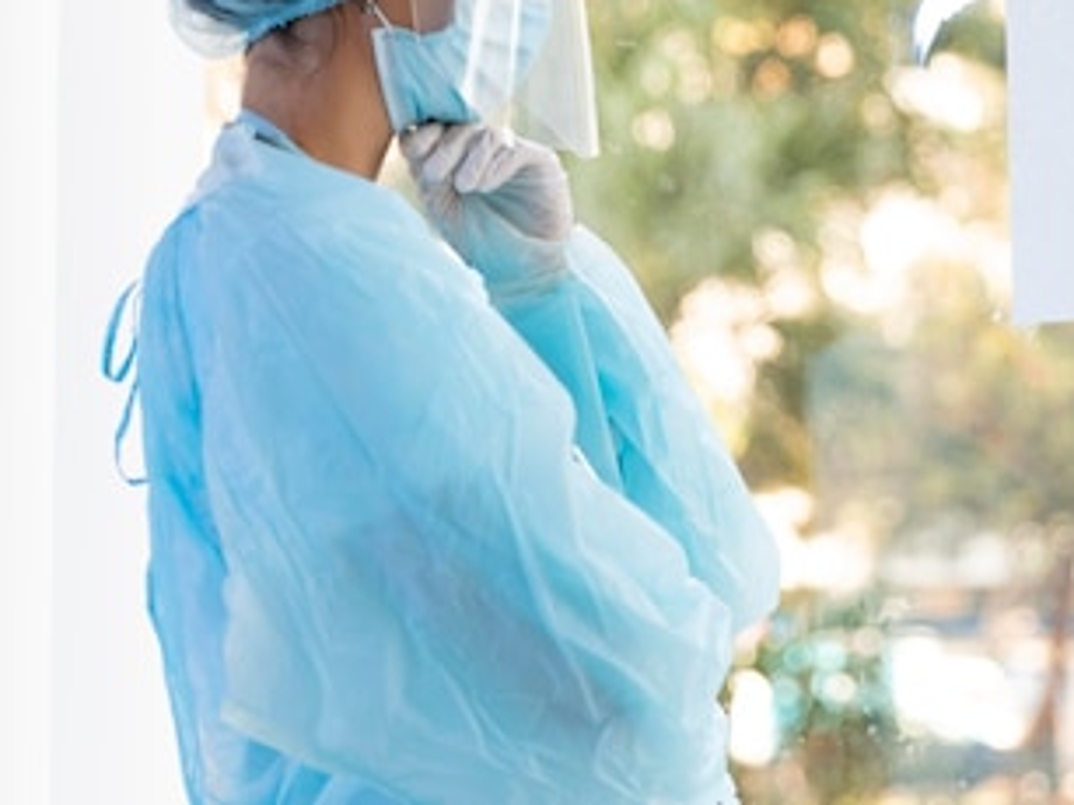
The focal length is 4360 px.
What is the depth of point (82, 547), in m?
3.227
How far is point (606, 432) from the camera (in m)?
2.681
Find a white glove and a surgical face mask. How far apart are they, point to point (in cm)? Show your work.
White glove: pixel (495, 201), depth ≈ 268.5 cm
Surgical face mask: pixel (463, 54), depth ≈ 264.7 cm
Gap in the image plane ≈ 9.2 cm
Depth gap = 268.5 − 264.7 = 3.8 cm
Straight-line distance = √(gap in the image plane² + depth gap²) = √(9.2² + 3.8²) = 10.0 cm
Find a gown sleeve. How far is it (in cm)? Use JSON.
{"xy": [648, 421], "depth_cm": 268.7}
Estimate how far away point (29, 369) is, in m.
3.221
